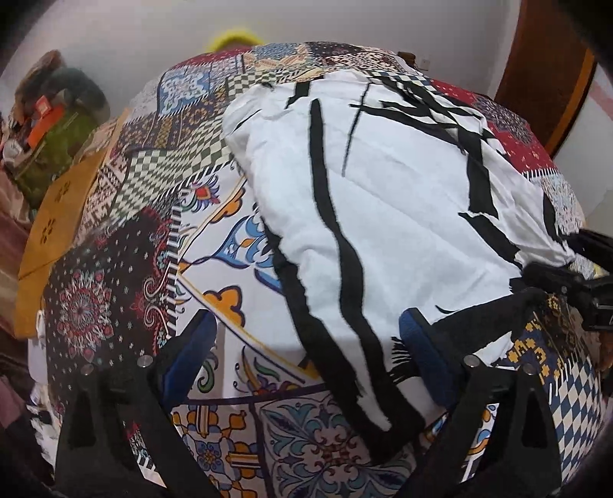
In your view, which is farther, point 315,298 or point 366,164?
point 366,164

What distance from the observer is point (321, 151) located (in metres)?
0.150

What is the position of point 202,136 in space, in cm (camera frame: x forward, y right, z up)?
(28.7, -15.0, 15.9)

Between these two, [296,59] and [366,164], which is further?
[296,59]

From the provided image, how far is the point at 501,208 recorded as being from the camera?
13.4 cm

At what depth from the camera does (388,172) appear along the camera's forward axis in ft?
0.467

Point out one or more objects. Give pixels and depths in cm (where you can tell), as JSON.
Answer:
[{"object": "wooden door", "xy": [548, 73]}, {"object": "patchwork quilt", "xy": [127, 307], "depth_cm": 15.7}]

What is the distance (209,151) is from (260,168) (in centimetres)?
14.0

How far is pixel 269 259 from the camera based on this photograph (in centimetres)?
13.7

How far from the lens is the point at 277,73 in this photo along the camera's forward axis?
400 mm

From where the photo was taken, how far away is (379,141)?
5.90 inches

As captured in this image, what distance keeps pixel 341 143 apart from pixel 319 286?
0.321 feet

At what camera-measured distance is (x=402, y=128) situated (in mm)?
154

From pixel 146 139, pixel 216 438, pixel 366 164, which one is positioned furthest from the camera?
pixel 146 139

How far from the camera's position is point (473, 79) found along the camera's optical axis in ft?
4.119

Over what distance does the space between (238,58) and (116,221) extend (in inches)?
20.21

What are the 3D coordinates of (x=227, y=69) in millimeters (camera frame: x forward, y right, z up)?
(419, -190, 420)

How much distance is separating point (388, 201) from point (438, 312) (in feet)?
0.233
